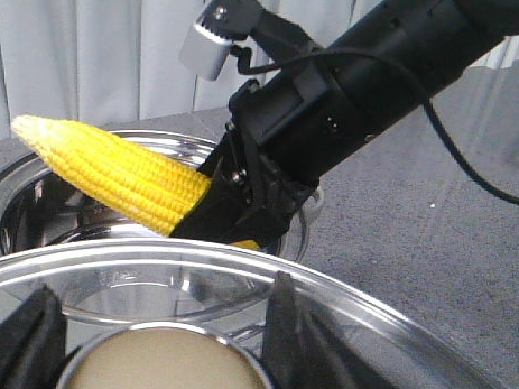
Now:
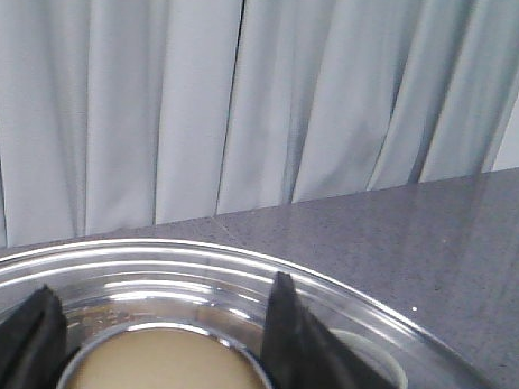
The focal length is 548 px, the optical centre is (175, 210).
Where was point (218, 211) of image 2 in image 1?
[195, 107]
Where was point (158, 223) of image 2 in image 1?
[142, 118]
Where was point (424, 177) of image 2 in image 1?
hidden
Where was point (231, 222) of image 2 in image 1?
[206, 117]
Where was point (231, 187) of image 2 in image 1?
[206, 86]
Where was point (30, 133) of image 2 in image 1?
[28, 35]
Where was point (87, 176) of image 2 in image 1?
[79, 75]
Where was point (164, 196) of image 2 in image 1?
[146, 94]
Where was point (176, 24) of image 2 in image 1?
out of view
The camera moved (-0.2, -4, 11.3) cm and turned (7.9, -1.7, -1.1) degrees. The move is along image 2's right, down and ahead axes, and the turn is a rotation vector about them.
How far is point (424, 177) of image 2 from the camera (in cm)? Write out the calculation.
In image 1: hidden, so can't triangulate
Depth by eye ~ 91.5 cm
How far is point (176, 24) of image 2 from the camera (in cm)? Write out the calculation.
In image 1: out of view, so can't triangulate
Depth by eye ~ 62.8 cm
